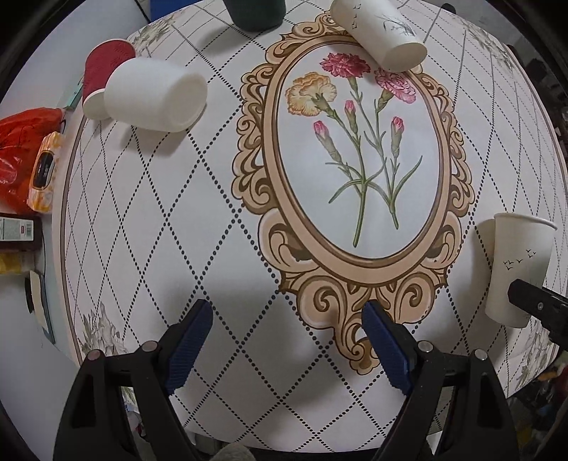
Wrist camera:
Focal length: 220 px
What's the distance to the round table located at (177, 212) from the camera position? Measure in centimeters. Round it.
18 cm.
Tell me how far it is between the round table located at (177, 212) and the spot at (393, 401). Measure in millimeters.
274 mm.
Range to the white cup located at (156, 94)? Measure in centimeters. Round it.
12 cm.
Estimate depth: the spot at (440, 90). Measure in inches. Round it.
6 in.
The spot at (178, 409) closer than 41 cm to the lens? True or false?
True.
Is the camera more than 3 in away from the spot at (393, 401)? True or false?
True.
